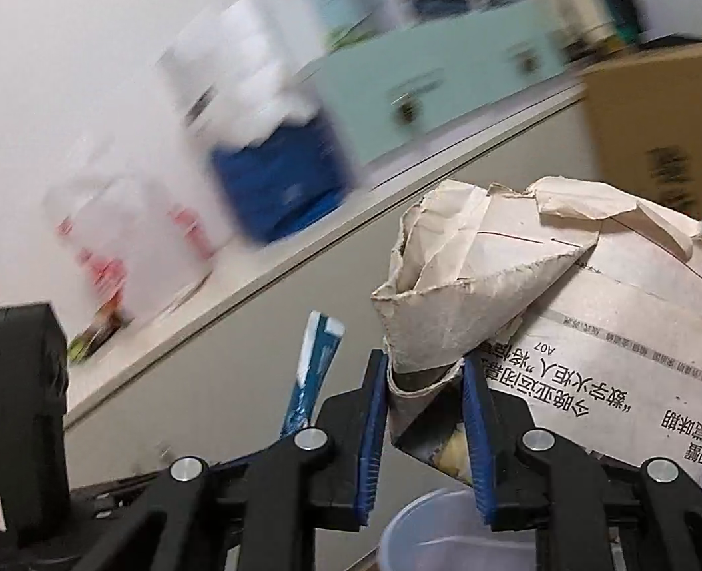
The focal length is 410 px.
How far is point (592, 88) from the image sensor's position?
82.8cm

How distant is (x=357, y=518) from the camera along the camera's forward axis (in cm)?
6.7

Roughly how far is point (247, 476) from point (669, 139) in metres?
1.074

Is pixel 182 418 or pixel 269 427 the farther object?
pixel 269 427

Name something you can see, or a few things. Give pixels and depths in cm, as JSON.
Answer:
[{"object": "folded newspaper", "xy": [589, 314], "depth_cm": 10.6}]

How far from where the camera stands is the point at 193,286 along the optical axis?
74.3cm

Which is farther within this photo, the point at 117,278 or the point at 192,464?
the point at 117,278

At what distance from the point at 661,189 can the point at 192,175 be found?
3.994ft

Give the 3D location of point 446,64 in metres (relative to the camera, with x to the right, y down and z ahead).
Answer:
(0.202, -0.503, 0.819)

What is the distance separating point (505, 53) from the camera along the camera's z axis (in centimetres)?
87.9

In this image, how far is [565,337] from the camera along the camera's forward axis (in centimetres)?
10.6

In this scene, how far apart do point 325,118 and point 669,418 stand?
2.674 ft

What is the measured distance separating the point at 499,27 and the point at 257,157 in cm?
70.1

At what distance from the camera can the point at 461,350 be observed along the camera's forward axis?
111mm

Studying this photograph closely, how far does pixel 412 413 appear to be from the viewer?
0.378 ft

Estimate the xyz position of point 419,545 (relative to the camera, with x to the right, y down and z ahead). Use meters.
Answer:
(0.116, 0.537, 0.717)

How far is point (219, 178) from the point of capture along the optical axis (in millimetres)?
837

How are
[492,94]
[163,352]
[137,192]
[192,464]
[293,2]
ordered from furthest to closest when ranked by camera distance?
[293,2] → [492,94] → [137,192] → [163,352] → [192,464]
